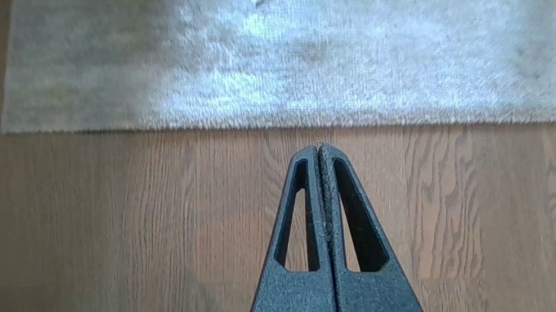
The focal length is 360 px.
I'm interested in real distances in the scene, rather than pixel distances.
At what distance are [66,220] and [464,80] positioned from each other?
0.753 meters

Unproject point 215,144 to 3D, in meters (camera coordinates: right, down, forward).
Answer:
(-0.112, -0.020, 0.656)

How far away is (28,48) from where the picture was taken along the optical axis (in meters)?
0.695

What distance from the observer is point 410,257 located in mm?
597

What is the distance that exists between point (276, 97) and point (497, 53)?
1.361ft

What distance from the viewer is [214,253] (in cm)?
61.8

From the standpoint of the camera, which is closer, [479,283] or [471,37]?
[479,283]

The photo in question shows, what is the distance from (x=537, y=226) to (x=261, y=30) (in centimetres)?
60.2

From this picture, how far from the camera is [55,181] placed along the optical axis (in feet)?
2.152

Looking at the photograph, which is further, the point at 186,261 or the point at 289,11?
the point at 289,11

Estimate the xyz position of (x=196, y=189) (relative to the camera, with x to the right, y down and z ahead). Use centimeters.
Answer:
(-14.3, 5.9, 64.2)

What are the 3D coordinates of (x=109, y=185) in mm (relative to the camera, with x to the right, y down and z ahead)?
(-300, 53, 651)

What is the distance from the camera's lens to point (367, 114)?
64.7cm

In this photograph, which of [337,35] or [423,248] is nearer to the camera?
[423,248]

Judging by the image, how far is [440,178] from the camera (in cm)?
62.4

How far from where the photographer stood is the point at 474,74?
0.655m

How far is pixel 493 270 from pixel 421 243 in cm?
13.0

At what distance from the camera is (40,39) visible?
2.289ft

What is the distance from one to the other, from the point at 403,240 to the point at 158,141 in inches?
18.21

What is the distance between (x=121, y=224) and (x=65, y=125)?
8.19 inches

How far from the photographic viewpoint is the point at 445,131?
640mm
